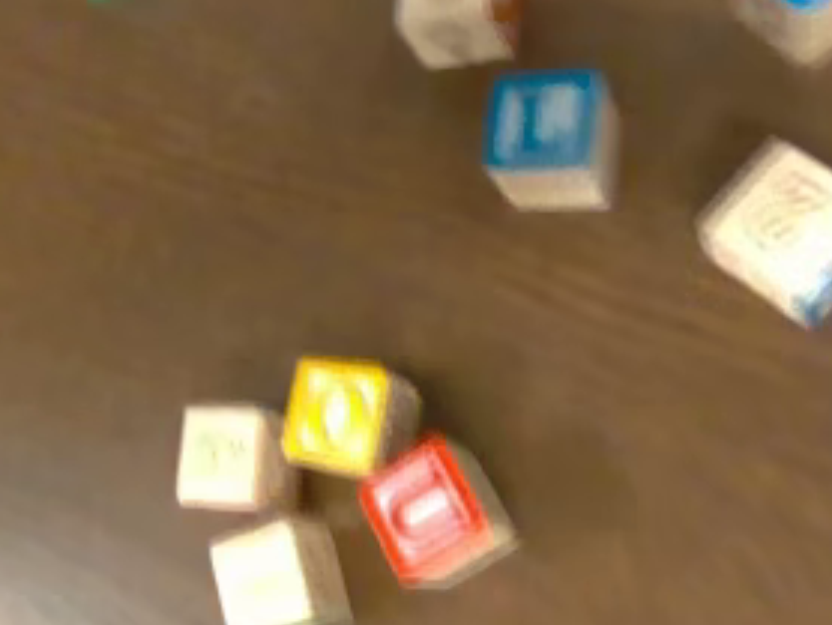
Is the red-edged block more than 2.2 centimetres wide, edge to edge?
Yes.
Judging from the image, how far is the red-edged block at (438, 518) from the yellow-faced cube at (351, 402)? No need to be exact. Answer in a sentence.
A string stretched from the red-edged block at (438, 518) to the yellow-faced cube at (351, 402) would measure 5 centimetres.
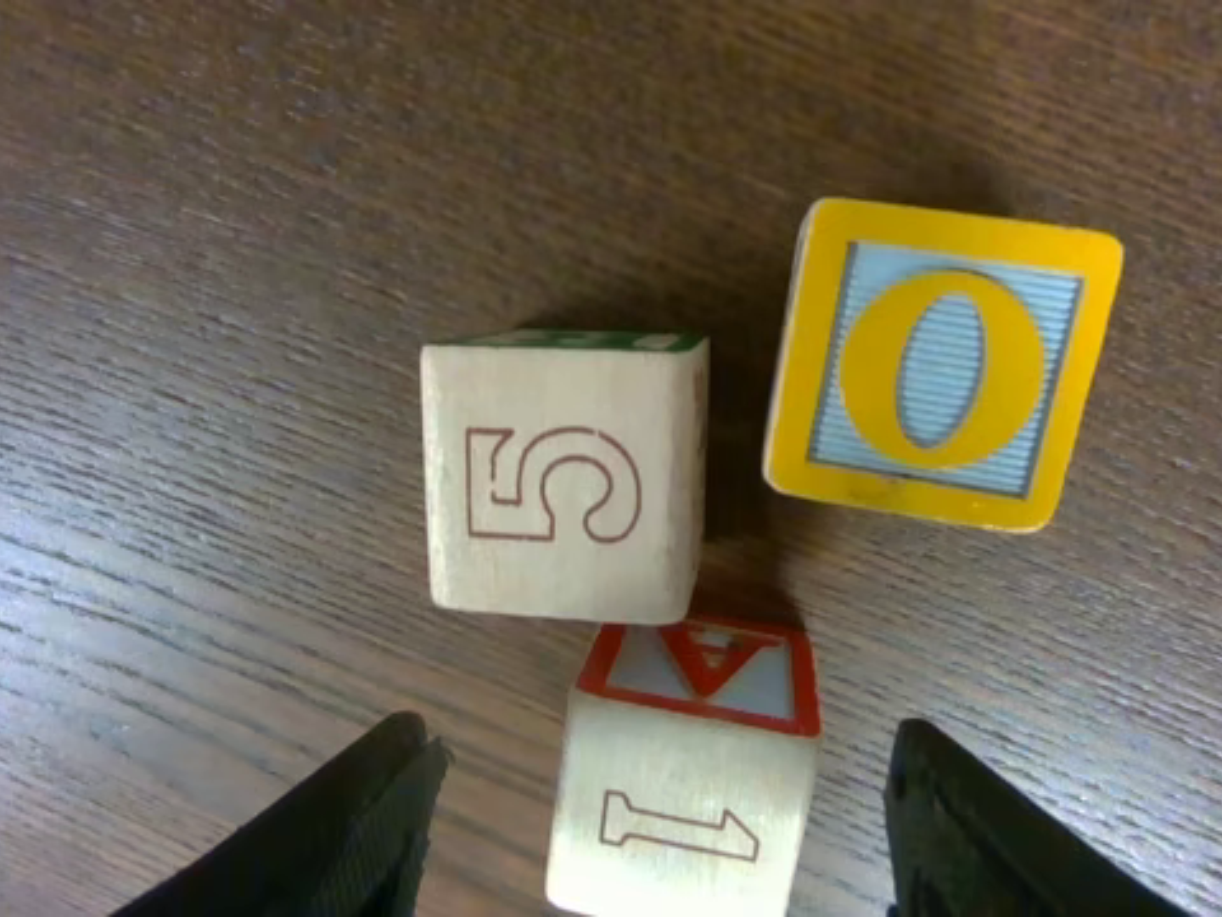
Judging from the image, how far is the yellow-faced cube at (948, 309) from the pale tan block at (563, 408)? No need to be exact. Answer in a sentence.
A string stretched from the yellow-faced cube at (948, 309) to the pale tan block at (563, 408) would measure 4 centimetres.
